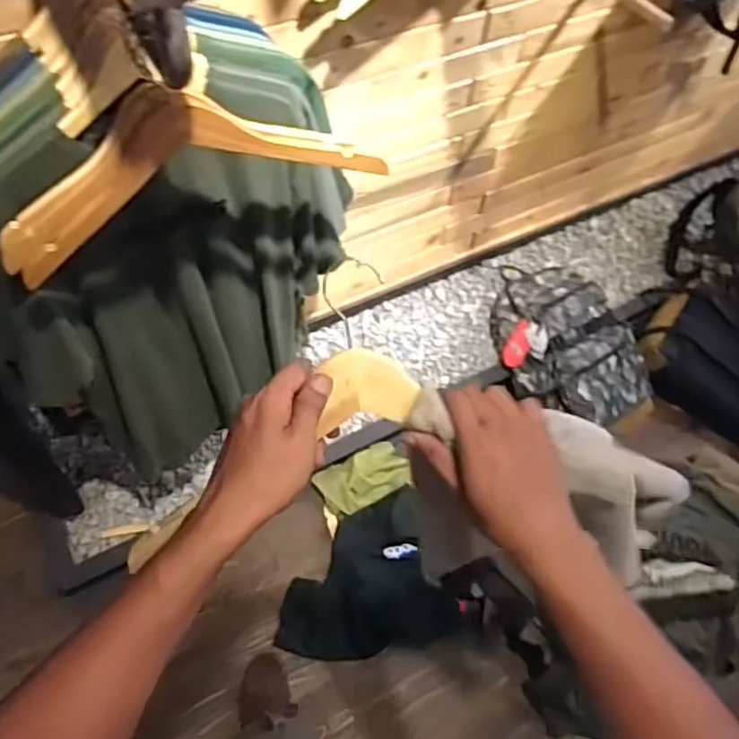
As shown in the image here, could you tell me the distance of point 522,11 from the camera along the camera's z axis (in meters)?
1.279

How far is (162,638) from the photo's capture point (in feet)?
1.379

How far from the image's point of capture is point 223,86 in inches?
30.73

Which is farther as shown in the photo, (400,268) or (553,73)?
(400,268)

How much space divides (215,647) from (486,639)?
595 mm

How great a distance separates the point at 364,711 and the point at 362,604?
216mm

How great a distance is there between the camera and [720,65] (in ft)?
5.652

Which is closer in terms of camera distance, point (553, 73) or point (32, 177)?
point (32, 177)

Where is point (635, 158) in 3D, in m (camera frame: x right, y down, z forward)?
(0.779, -0.619, 1.901)

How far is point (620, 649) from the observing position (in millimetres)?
426

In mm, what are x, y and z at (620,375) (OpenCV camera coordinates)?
(608, 14, 1572)

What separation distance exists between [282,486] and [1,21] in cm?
82.1

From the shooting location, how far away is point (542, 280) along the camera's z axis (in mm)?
1650

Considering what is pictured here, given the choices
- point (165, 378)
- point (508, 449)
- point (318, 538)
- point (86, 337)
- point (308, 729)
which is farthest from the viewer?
point (318, 538)

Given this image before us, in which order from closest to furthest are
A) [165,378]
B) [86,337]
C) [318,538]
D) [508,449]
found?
[508,449] → [86,337] → [165,378] → [318,538]

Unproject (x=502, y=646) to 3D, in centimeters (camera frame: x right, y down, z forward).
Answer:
(28.9, 60.1, 140.9)

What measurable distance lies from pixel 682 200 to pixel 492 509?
1.938 meters

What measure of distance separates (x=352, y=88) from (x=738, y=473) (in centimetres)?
110.3

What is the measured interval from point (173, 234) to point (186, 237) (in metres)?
0.020

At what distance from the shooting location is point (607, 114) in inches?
66.39

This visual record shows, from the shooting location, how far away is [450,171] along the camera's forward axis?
1.552 m

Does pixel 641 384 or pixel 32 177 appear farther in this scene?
pixel 641 384

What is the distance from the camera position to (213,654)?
56.04 inches
